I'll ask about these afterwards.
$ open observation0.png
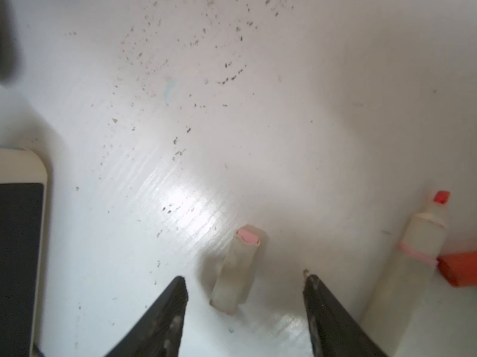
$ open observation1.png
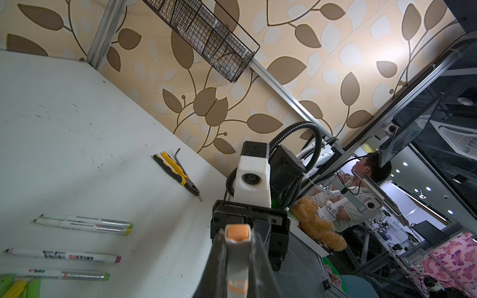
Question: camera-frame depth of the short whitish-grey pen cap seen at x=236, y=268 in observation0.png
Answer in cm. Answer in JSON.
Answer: {"value_cm": 9.9}

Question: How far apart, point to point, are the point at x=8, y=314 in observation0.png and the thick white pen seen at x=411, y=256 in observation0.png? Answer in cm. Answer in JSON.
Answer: {"value_cm": 20.3}

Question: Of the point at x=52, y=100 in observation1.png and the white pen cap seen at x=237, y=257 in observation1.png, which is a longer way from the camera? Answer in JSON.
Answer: {"value": "point at x=52, y=100 in observation1.png"}

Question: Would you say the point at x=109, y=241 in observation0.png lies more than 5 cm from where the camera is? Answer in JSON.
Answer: {"value": true}

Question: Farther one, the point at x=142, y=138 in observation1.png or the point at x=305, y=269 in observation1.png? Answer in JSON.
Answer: {"value": "point at x=305, y=269 in observation1.png"}

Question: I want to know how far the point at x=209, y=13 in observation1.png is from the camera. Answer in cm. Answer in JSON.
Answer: {"value_cm": 57.3}

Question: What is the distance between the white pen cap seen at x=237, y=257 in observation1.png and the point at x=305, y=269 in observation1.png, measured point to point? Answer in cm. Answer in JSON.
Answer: {"value_cm": 73.9}

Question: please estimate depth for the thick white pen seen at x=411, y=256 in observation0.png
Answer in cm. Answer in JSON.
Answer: {"value_cm": 8.6}

